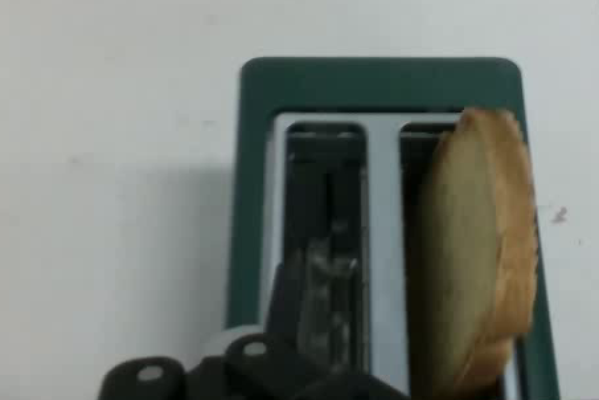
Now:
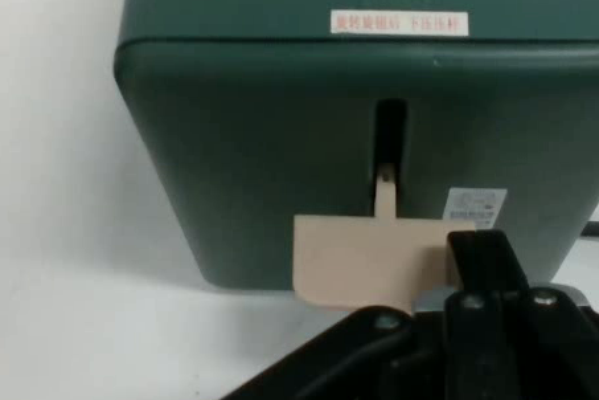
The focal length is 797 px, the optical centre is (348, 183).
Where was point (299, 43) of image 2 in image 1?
out of view
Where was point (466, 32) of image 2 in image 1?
out of view
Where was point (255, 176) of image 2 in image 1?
out of view
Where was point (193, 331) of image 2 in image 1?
out of view
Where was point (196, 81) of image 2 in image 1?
out of view
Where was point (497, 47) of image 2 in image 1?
out of view
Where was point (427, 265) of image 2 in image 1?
out of view
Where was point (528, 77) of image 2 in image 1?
out of view
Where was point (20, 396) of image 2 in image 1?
out of view
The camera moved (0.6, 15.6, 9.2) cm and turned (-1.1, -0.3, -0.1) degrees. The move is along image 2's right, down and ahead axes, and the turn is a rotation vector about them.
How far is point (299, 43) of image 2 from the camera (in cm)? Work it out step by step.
In image 1: out of view, so can't triangulate
Depth by eye ≈ 18.6 cm
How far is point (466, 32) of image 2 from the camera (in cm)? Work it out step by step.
In image 1: out of view, so can't triangulate
Depth by eye ≈ 18.7 cm
